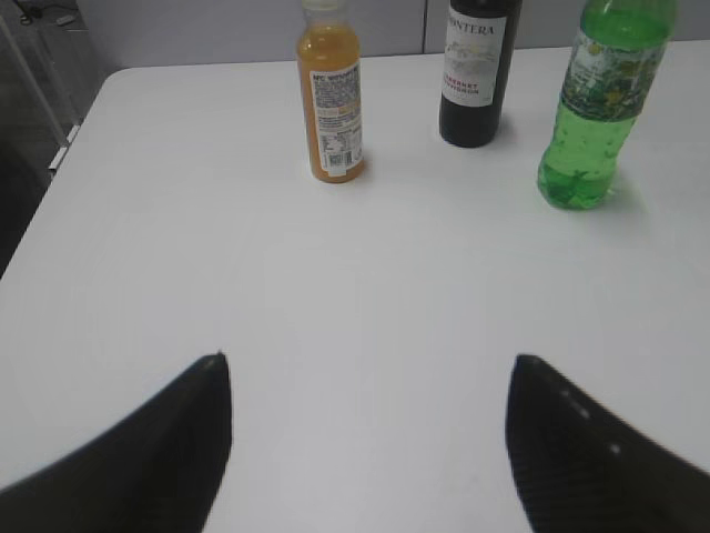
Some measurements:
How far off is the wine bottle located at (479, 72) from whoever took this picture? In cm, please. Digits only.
49.7
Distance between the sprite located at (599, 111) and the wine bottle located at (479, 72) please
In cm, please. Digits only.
12.4
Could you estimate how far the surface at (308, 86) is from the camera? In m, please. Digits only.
0.462
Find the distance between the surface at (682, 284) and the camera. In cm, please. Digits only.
44.5
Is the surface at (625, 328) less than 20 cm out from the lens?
No.
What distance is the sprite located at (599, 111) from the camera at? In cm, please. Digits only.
41.3
